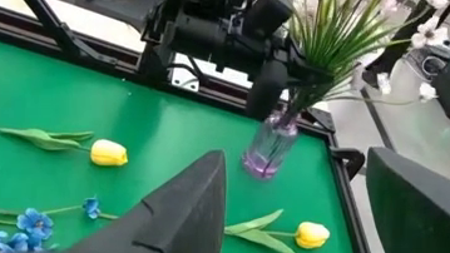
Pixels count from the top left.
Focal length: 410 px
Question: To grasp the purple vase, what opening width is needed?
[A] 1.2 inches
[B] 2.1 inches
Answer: [B]

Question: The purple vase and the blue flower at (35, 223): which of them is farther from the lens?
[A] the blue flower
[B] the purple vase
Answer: [B]

